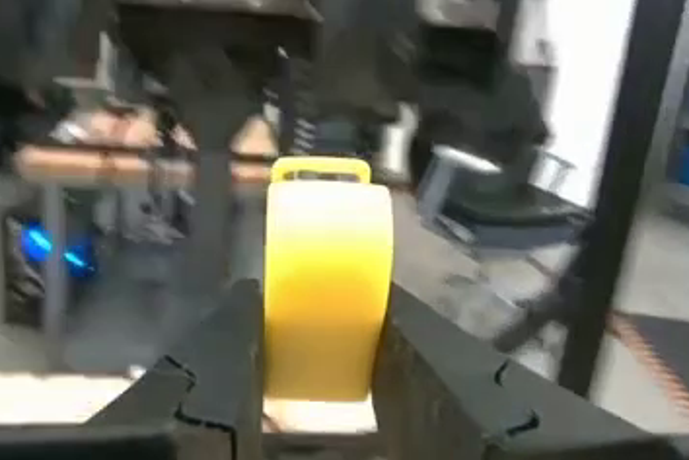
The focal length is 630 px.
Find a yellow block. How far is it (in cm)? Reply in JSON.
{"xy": [329, 217], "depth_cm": 8.5}
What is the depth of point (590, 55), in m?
4.359
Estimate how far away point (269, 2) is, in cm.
18.3
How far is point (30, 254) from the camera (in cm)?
244.9
